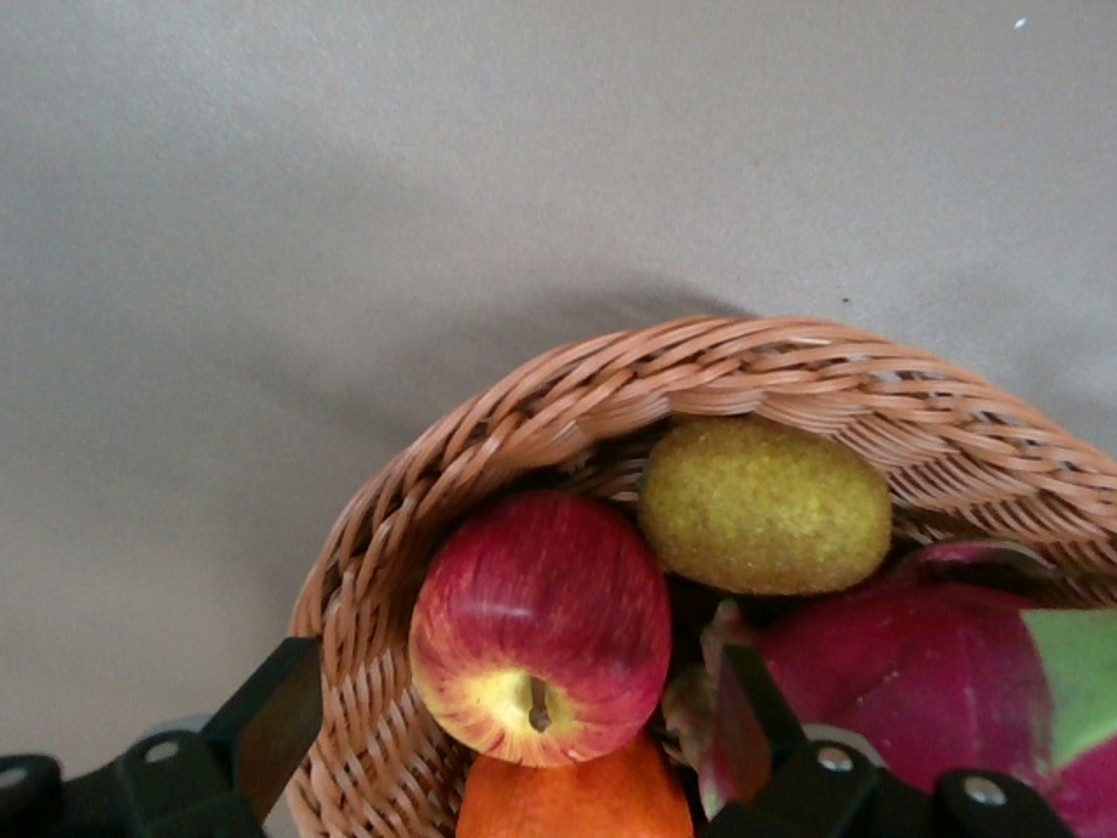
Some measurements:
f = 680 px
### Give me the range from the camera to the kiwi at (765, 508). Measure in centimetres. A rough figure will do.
Looks like 17 cm.

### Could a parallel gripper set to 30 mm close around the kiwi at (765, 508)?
No

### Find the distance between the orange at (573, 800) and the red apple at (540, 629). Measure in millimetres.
Best guess: 63 mm.

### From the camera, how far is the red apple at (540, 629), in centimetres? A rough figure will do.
It's about 16 cm away.

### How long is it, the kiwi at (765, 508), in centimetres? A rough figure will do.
6 cm.

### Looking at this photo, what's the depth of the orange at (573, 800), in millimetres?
184 mm from the camera.

